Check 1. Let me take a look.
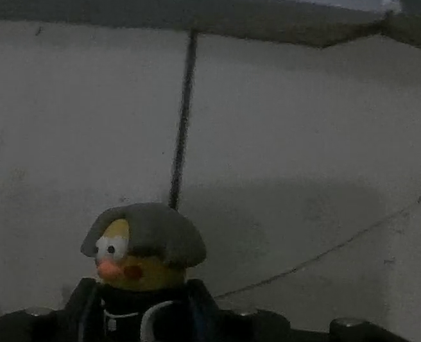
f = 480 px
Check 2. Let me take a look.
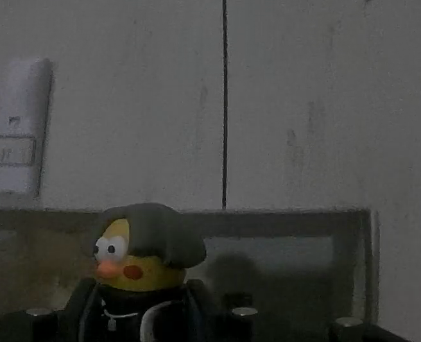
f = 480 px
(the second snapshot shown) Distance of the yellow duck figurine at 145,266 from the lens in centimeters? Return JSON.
{"value_cm": 12.3}
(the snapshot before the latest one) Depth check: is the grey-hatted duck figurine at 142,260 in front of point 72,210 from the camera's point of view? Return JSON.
{"value": true}
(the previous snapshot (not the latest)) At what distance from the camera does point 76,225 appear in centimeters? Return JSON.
{"value_cm": 19.6}
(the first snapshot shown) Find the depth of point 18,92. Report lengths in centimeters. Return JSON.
{"value_cm": 20.7}
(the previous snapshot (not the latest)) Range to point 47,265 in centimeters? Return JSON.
{"value_cm": 19.1}
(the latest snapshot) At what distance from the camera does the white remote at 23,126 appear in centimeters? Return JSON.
{"value_cm": 41.9}
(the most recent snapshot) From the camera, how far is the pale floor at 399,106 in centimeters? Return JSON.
{"value_cm": 39.8}
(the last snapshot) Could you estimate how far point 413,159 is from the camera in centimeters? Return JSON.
{"value_cm": 38.8}
